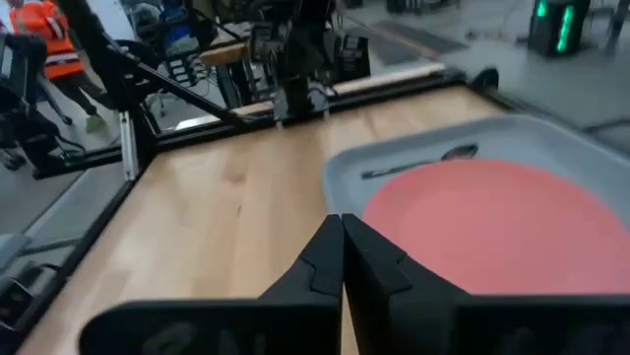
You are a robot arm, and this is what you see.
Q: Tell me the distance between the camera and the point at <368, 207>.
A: Around 389mm.
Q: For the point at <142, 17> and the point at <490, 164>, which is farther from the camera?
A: The point at <142, 17>.
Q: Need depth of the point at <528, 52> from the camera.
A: Around 3209mm.
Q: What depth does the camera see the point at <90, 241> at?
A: Around 479mm.
